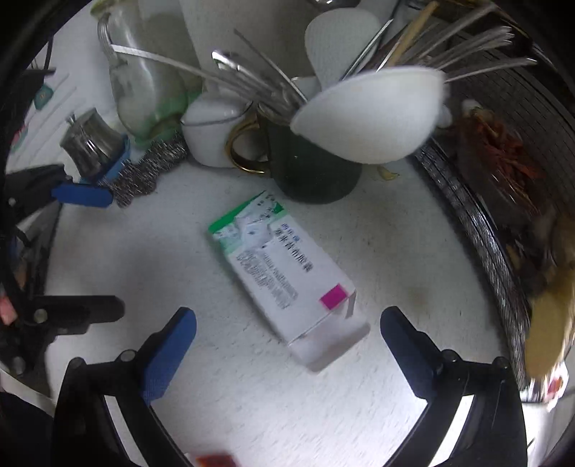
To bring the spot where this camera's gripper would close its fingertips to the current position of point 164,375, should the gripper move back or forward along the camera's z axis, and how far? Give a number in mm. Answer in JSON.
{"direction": "back", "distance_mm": 61}

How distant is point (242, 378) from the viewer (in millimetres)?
134

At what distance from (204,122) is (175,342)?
0.163 metres

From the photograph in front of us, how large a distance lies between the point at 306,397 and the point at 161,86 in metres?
0.355

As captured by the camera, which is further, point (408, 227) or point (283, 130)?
point (408, 227)

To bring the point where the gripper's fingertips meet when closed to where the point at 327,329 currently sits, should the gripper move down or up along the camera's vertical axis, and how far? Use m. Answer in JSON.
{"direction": "down", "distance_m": 0.022}

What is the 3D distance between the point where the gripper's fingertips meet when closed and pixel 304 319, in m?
0.011

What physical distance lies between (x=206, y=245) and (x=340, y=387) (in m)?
0.156

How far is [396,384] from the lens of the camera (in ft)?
0.400

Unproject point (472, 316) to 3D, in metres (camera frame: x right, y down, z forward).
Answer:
(0.157, 0.060, 0.132)

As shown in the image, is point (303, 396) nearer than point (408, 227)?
Yes

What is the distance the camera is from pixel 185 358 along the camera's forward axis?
0.467 feet

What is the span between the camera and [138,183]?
0.648 feet

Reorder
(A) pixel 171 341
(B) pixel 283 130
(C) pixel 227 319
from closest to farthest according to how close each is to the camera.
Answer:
(A) pixel 171 341 < (B) pixel 283 130 < (C) pixel 227 319

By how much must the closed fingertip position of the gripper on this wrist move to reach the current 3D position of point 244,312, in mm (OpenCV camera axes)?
(-35, 13, 26)

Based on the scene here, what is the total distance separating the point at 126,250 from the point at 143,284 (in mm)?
52

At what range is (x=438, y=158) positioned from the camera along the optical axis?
0.148 metres

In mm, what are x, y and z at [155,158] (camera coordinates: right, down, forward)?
(-151, -99, 201)

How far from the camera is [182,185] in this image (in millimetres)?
214

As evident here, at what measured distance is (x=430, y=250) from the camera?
16.1cm

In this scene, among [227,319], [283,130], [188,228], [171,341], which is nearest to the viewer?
[171,341]

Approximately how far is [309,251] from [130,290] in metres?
0.173

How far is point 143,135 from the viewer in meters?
0.233

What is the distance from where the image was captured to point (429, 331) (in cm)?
13.5

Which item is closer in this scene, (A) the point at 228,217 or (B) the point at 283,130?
(B) the point at 283,130

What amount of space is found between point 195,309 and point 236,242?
6.6cm

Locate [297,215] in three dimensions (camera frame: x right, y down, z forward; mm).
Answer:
(7, -26, 185)
